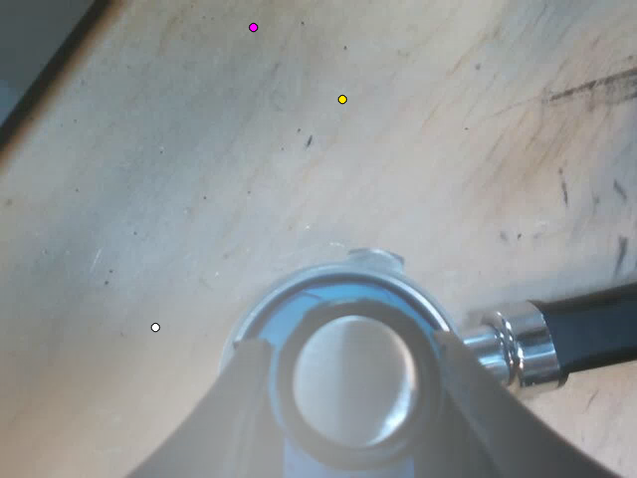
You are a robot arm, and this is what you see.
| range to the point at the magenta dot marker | 17.3cm. |
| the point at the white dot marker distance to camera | 15.9cm. |
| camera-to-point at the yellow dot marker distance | 17.5cm. |
